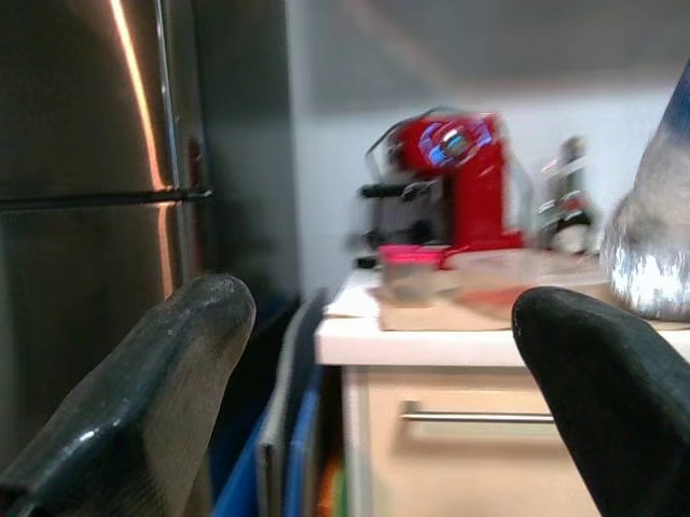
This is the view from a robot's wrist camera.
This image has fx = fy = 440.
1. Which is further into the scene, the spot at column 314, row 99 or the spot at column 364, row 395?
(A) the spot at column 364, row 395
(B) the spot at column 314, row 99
(B)
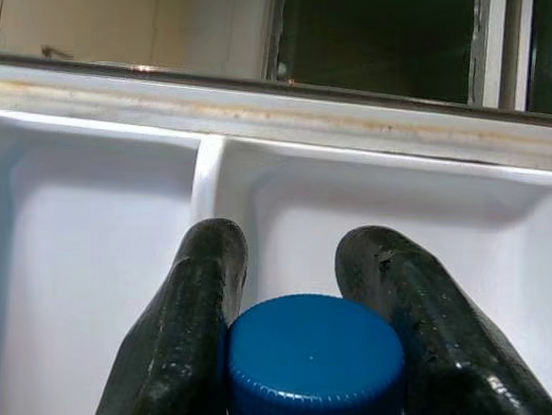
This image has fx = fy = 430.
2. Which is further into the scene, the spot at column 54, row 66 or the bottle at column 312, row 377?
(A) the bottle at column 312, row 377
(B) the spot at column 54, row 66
(B)
